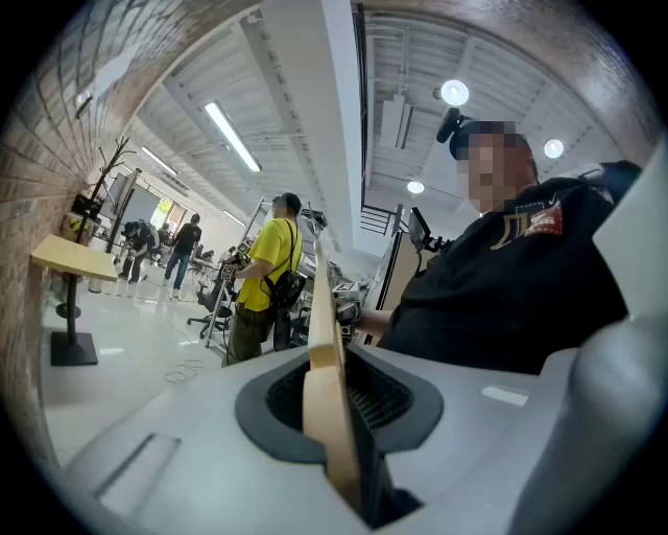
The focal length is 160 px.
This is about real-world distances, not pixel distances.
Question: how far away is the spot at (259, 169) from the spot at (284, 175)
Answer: 0.744 meters

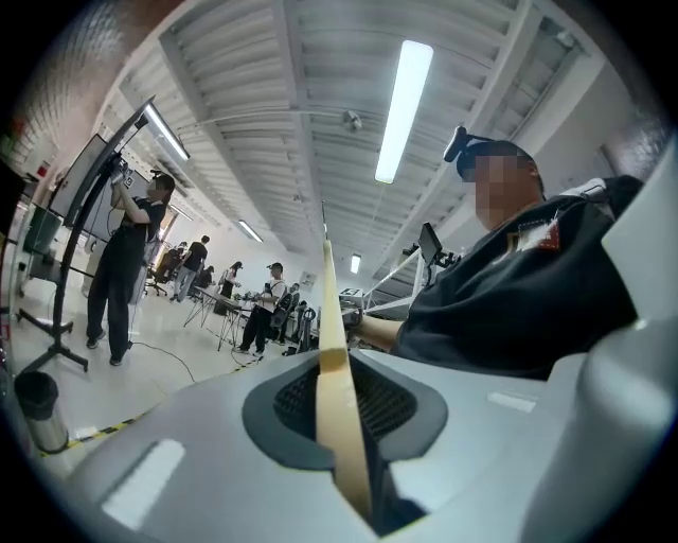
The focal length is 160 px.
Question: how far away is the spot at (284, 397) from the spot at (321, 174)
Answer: 2.472 meters

